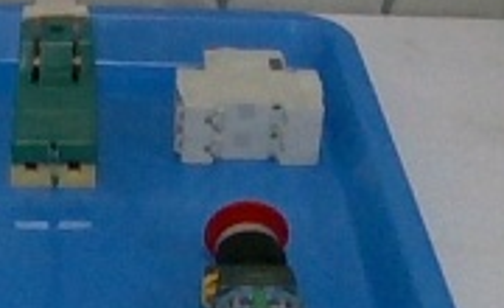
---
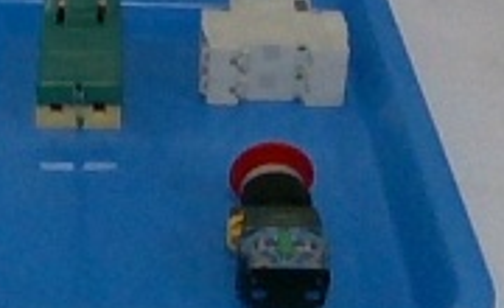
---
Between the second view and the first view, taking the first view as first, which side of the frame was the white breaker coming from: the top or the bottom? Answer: the bottom
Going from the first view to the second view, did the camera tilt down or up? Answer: down
